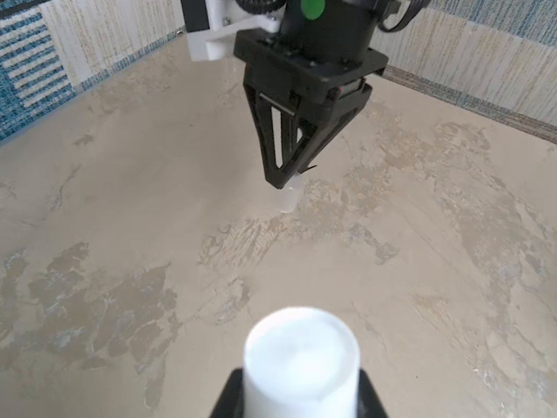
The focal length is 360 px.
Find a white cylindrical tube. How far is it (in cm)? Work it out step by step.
Pixel: (300, 378)
Edges: (244, 411), (356, 414)
Apparent size = sqrt((356 - 244)^2 + (414 - 411)^2) = 112 px
Physical size ≈ 2.1 cm
Distance from the camera = focal length * physical size / apparent size = 360 * 2.1 / 112 = 6.8 cm
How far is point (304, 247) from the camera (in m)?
0.387
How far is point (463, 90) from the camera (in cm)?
63.2
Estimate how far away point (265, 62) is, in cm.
21.0
